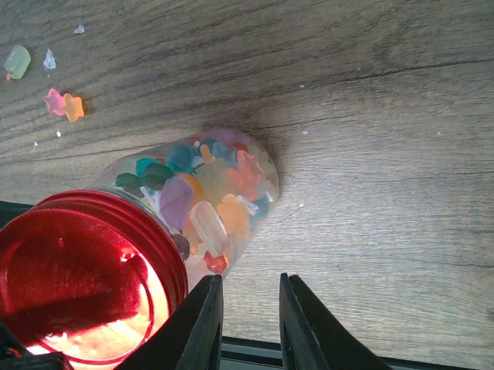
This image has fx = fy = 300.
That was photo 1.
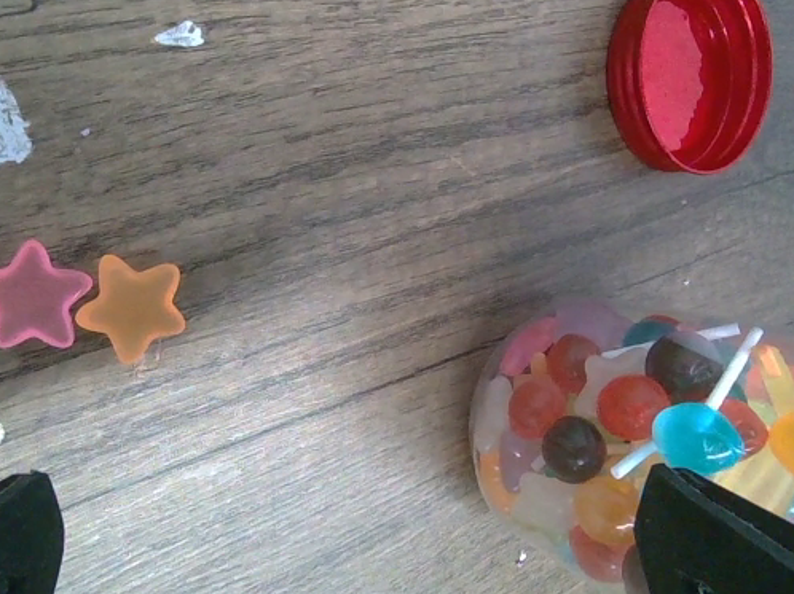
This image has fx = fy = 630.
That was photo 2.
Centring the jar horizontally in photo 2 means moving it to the left.
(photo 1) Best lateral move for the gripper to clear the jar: right.
